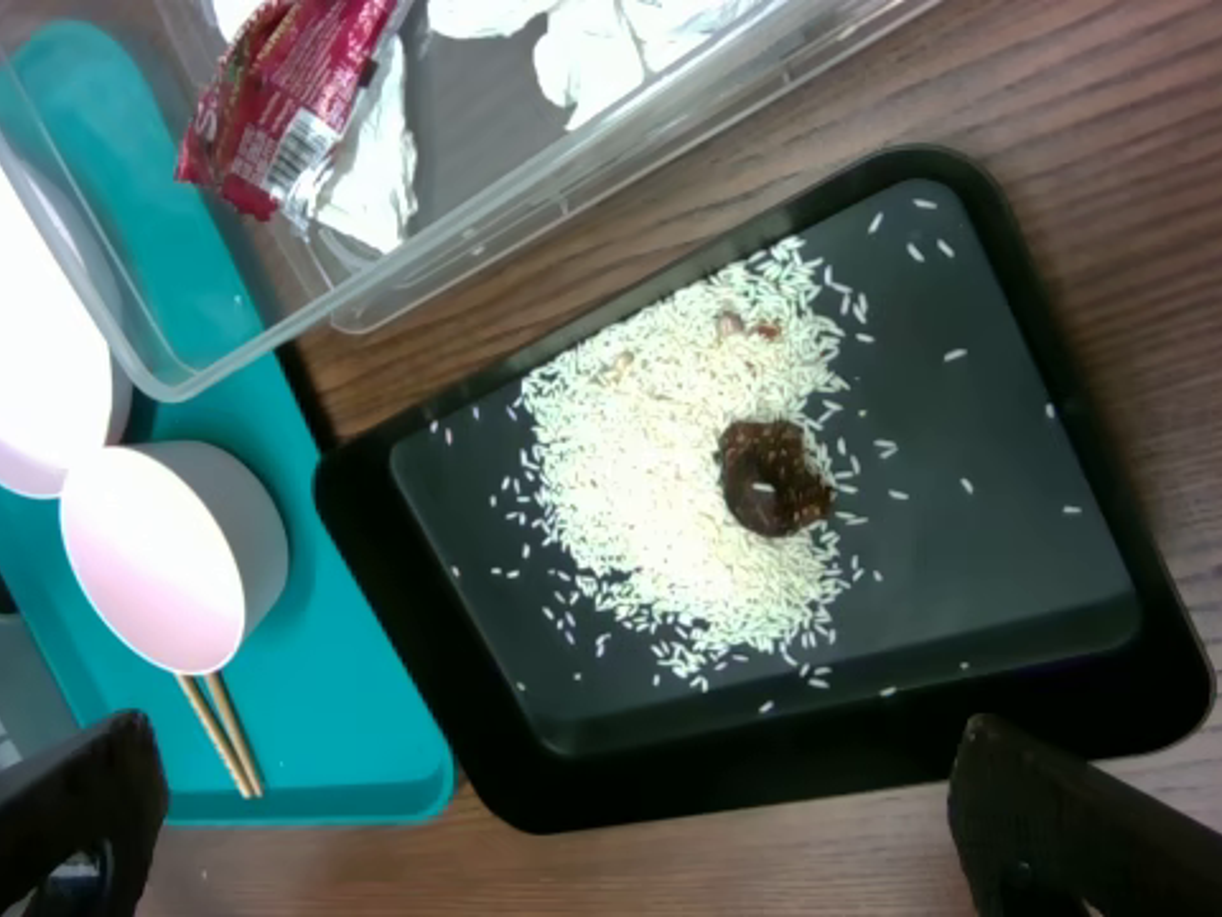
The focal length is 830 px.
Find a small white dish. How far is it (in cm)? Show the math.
Pixel: (171, 523)
Edges: (86, 458), (253, 626)
Span in pixels = √((253 - 86)² + (626 - 458)²) = 237 px
Physical span ≈ 11.6 cm
Distance from the camera = focal length × physical span / span in pixels = 830 × 11.6 / 237 = 40.6 cm
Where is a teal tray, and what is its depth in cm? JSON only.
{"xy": [347, 739], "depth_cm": 45.0}
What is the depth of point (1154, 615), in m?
0.253
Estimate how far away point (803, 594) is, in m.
0.305
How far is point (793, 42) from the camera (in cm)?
24.3
